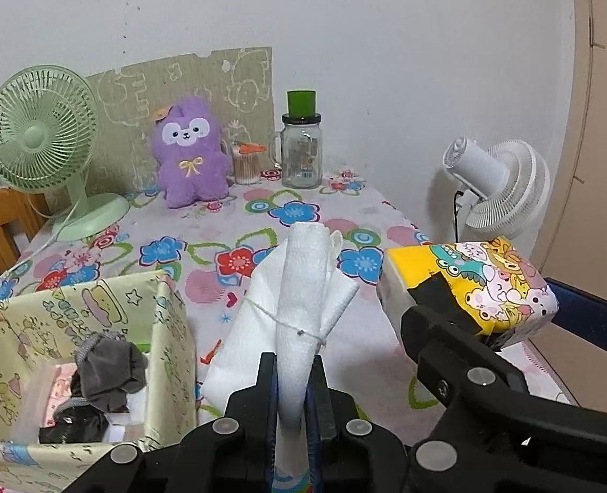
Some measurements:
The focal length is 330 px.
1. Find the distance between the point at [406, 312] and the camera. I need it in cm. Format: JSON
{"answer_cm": 10.9}
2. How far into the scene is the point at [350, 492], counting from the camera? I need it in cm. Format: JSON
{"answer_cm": 5.7}
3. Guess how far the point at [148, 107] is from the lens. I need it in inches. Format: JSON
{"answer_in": 23.0}
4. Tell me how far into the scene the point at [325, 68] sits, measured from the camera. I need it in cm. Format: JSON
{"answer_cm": 64.7}
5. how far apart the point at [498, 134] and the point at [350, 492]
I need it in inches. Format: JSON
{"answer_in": 42.0}
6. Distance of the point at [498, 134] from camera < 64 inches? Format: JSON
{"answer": true}
